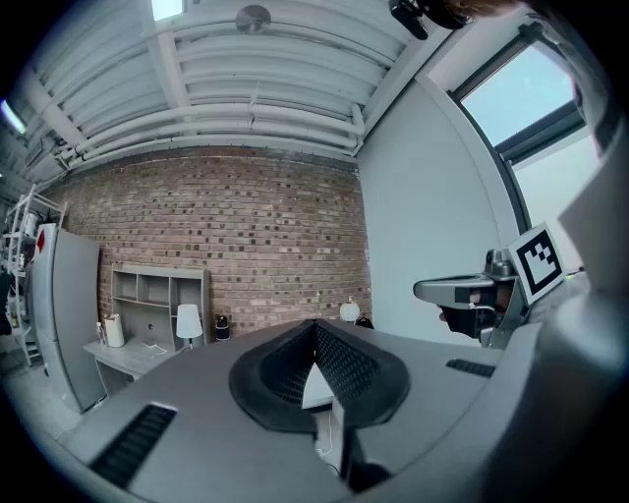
<question>Pixel [336, 252]: how much farther than pixel [238, 327]? Measure in metres. Roughly is fine.</question>
<answer>about 0.3 meters</answer>
<question>Pixel [258, 300] is how far from the camera? Measure in metres. Roughly is fine.</question>
<answer>about 1.0 meters</answer>
<question>Please report the distance between the lens and pixel [305, 184]. Measure in metres. Roughly is fine.</question>
<answer>about 1.3 meters</answer>
<question>Quick check: how far is pixel [361, 232] from pixel [258, 300]? Measure in metres. Roughly is fine.</question>
<answer>about 1.1 meters</answer>
